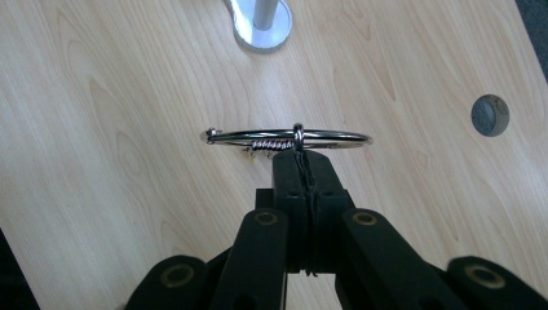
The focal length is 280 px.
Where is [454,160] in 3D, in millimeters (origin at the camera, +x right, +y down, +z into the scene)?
(205, 7, 317)

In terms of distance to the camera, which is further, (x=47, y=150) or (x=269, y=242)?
(x=47, y=150)

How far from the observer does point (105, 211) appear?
267mm

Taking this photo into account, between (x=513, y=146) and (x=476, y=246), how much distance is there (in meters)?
0.12

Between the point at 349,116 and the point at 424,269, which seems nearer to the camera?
the point at 424,269

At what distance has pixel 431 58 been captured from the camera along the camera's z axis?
12.30 inches

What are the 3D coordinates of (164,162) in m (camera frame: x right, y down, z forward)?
(-0.106, 0.007, 0.275)

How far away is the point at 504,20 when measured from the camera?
1.061 feet

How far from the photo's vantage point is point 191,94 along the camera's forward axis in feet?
0.91

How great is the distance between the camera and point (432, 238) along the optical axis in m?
0.31

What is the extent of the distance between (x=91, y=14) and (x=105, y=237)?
0.21 m

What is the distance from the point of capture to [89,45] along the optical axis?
0.27m

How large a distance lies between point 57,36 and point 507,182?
0.50 m

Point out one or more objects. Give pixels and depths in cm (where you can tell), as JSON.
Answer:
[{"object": "grey round plug", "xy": [490, 114], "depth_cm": 32.2}, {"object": "thin silver ring", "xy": [291, 136]}]

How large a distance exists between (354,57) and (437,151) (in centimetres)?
14.1

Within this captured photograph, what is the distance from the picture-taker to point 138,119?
0.27m

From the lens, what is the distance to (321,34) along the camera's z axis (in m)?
0.29

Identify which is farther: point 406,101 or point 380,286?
point 406,101
